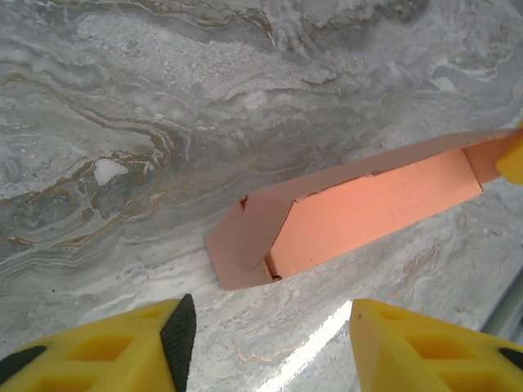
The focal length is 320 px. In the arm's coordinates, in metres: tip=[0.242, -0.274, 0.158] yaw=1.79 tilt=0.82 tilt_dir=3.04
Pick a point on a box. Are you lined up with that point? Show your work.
Box: at (368, 207)
Going straight down, the gripper lands at: (204, 308)
Offset right in the image ≈ 0.062 m
Offset up in the image ≈ 0.049 m
Image right, in the arm's axes = (cos(yaw), sin(yaw)) = (cos(1.79), sin(1.79)) = (-0.217, 0.976)
Image up, in the arm's axes = (-sin(yaw), cos(yaw)) = (-0.976, -0.217)
Move = offset right * image right + offset up * image up = 0.062 * (-0.217, 0.976) + 0.049 * (-0.976, -0.217) = (-0.061, 0.050) m
Goal = tip + move = (0.242, -0.274) + (-0.061, 0.050) = (0.181, -0.224) m
Distance to move = sqrt((-0.061)^2 + 0.050^2) = 0.079 m
Lined up (within 0.02 m)? 0.079 >= 0.02, so no
